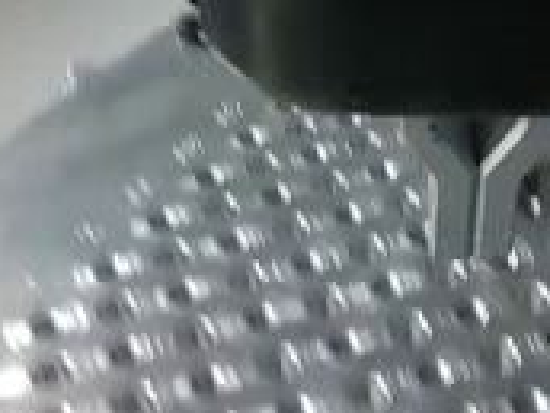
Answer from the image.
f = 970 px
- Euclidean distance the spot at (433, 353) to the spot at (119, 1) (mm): 1784
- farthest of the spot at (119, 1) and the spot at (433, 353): spot at (119, 1)
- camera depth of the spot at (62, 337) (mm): 202
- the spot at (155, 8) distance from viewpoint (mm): 1862
